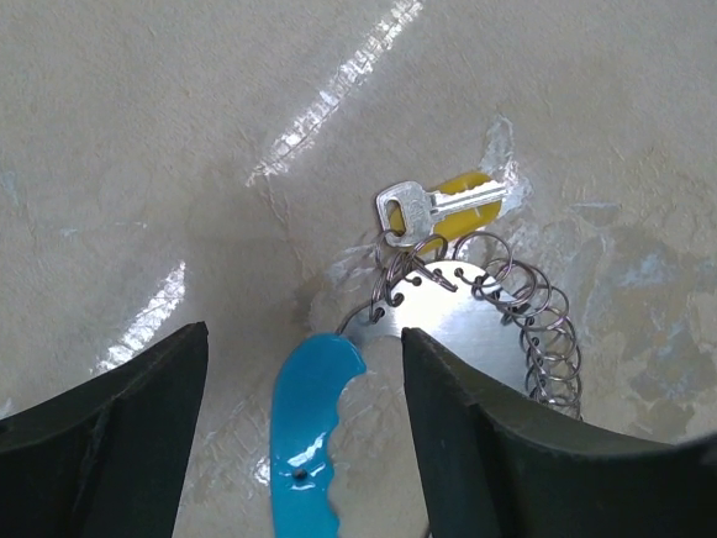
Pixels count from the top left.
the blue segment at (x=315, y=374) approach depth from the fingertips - 1.2 cm
